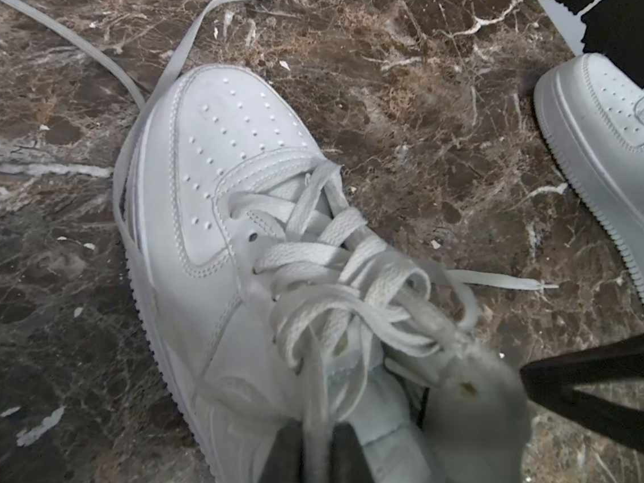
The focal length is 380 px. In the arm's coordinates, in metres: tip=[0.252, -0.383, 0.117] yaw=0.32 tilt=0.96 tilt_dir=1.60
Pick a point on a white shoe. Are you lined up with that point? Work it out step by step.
White shoe: pixel (232, 189)
Where the gripper would land if lowered vertically: (309, 440)
Error right in the picture ≈ -0.018 m
Error up in the picture ≈ 0.085 m
Picture right, in the arm's axes = (cos(yaw), sin(yaw)) = (cos(0.32), sin(0.32)) = (0.949, 0.315)
Picture up, in the arm's axes = (-sin(yaw), cos(yaw)) = (-0.315, 0.949)
Move = error right · picture right + error up · picture up = -0.018 · (0.949, 0.315) + 0.085 · (-0.315, 0.949) = (-0.044, 0.075) m
New position = tip + move = (0.252, -0.383) + (-0.044, 0.075) = (0.208, -0.308) m
Length of the move = √((-0.044)² + 0.075²) = 0.087 m
Lined up (within 0.02 m)? 0.087 ≥ 0.02, so no
